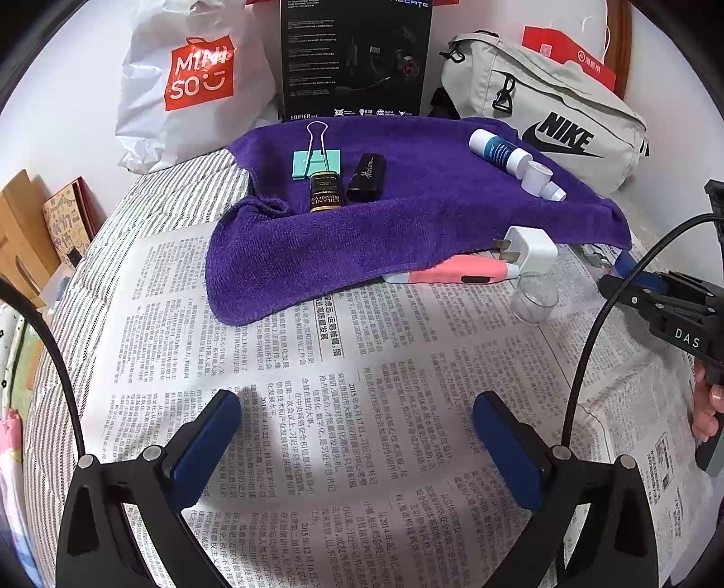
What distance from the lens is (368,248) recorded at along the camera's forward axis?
0.138m

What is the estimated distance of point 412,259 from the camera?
0.143 metres

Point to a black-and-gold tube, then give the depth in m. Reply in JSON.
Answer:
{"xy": [325, 194], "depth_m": 0.183}

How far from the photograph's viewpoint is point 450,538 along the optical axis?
2.89 inches

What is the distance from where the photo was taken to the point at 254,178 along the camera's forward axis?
0.160 metres

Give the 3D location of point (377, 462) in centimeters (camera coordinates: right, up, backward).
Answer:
(0.8, -5.7, -9.5)

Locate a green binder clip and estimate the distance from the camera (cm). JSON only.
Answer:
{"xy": [316, 161], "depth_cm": 21.2}

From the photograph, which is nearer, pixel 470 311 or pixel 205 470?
pixel 205 470

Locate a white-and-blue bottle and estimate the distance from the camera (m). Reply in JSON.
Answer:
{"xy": [497, 151], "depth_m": 0.244}

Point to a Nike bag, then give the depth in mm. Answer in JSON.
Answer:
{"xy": [551, 121], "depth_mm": 252}

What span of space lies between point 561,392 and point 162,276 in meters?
0.247

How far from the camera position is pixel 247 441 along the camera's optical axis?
0.099m

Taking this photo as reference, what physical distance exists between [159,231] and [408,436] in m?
0.241

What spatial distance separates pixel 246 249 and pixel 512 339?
143 millimetres

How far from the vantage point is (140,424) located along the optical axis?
95 millimetres

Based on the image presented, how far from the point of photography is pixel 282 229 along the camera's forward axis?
0.403ft

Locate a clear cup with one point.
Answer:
(534, 300)

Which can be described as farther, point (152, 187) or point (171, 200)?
point (152, 187)

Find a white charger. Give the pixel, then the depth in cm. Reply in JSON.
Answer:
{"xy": [529, 251], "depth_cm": 14.4}

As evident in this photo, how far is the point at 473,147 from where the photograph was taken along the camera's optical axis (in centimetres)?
27.1

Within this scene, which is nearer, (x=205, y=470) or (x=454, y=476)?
(x=205, y=470)

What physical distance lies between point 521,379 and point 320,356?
0.099m

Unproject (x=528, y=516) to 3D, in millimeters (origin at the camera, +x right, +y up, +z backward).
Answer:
(70, -83, -74)
